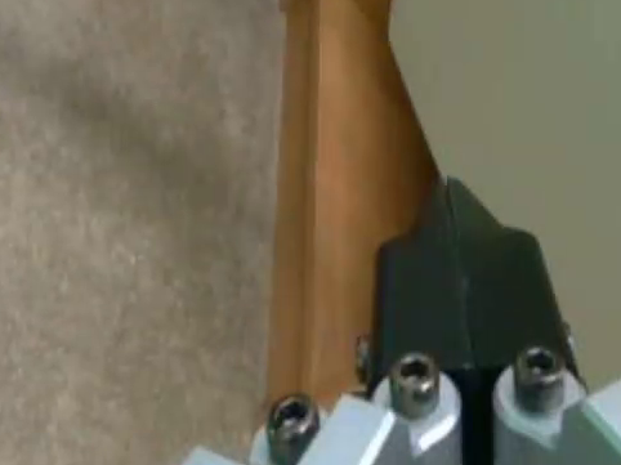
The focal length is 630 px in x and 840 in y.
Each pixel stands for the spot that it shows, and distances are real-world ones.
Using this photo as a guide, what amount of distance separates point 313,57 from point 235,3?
9.5cm

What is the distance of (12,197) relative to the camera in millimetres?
467

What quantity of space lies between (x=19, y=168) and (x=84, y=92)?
0.077 meters

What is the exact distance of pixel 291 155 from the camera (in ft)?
2.172

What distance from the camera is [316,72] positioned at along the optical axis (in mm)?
676

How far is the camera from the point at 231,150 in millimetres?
625

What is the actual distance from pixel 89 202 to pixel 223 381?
15.1 cm

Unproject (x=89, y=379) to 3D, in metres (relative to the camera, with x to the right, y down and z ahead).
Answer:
(-0.151, 0.075, 0.472)

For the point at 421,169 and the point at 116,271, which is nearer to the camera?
the point at 116,271

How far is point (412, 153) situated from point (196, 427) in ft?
1.144

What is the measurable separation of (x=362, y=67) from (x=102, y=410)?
396 millimetres

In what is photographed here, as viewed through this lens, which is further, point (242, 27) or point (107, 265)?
point (242, 27)

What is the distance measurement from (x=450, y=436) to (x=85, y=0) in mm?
537

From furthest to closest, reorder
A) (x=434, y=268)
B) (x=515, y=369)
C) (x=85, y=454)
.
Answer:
1. (x=85, y=454)
2. (x=434, y=268)
3. (x=515, y=369)

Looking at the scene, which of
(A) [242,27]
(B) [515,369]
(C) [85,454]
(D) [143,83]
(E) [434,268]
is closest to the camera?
(B) [515,369]

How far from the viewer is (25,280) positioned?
18.08 inches

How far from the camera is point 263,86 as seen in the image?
68.6 cm

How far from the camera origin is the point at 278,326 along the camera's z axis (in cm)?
58.9

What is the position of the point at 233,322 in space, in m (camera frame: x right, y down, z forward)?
(-0.064, 0.058, 0.570)

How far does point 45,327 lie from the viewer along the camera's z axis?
460mm

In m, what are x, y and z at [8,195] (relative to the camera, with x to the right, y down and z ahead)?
(-0.205, -0.021, 0.465)

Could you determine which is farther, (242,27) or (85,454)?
(242,27)

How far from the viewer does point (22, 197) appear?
0.471 meters
